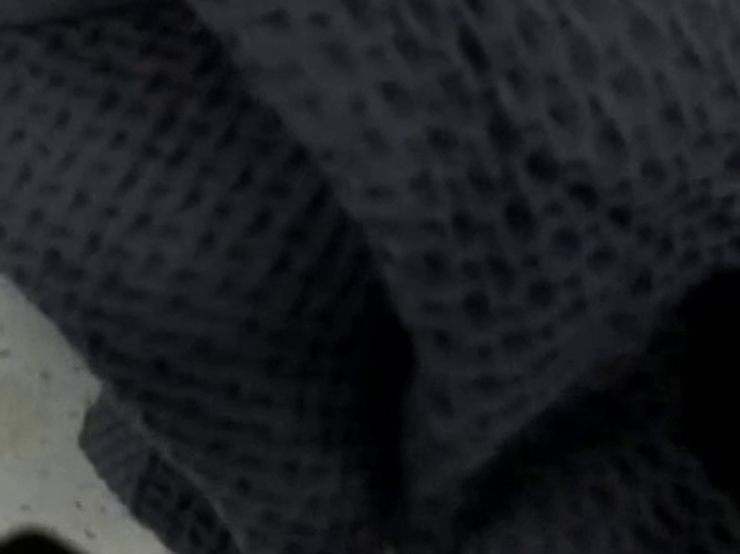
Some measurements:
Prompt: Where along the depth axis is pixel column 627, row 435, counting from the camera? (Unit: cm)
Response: 16.7 centimeters

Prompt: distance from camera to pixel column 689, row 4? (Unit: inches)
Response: 5.8 inches

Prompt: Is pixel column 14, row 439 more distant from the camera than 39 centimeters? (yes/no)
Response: No

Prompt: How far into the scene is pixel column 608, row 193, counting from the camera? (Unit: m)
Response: 0.141 meters

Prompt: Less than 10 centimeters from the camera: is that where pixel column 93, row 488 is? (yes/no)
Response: No

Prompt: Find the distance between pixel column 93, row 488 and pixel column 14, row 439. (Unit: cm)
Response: 1.8 centimeters

